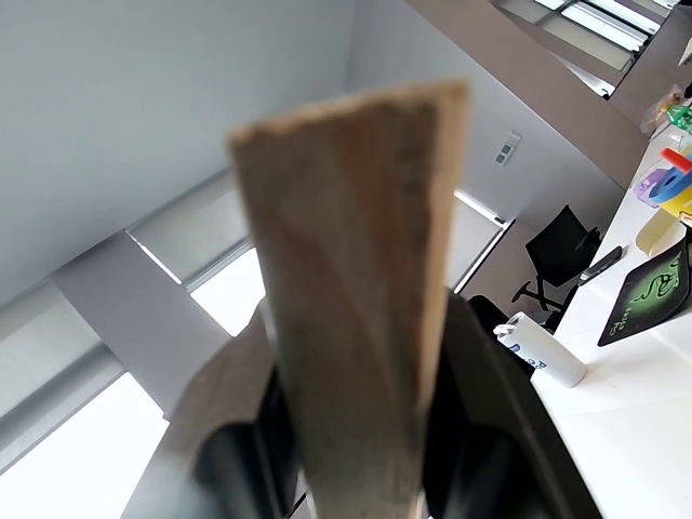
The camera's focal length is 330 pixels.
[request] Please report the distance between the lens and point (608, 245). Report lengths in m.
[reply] 1.105 meters.
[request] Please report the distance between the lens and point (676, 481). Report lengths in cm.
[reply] 36.4 centimeters.
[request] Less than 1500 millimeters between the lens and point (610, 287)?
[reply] Yes.
